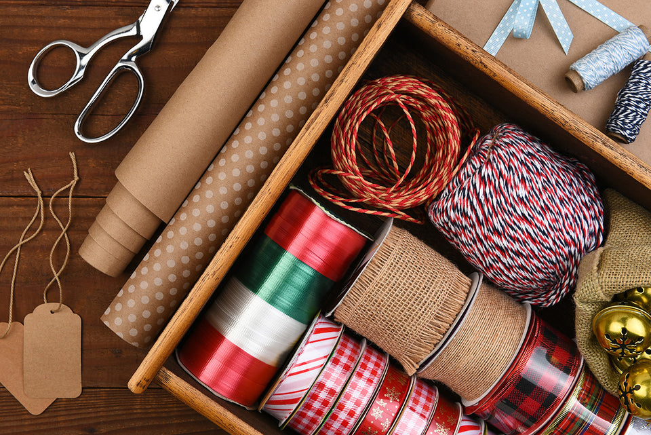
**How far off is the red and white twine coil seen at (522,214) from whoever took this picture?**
37.0 cm

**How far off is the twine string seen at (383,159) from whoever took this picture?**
42.4 cm

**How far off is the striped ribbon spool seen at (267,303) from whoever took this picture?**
37.6 cm

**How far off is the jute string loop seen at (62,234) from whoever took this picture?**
43.1 cm

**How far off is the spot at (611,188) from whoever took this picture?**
39.9 cm

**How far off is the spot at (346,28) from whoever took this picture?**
37.5 cm

